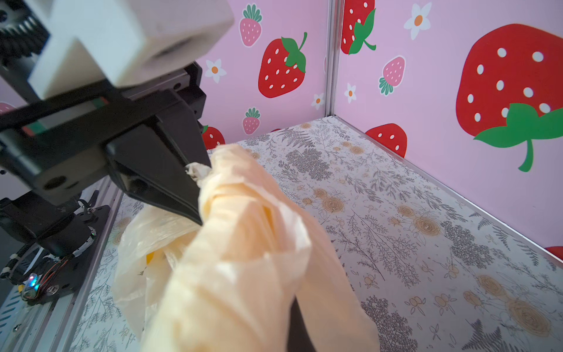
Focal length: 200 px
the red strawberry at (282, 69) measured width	6.2 inches
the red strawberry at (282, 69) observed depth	26.7 inches
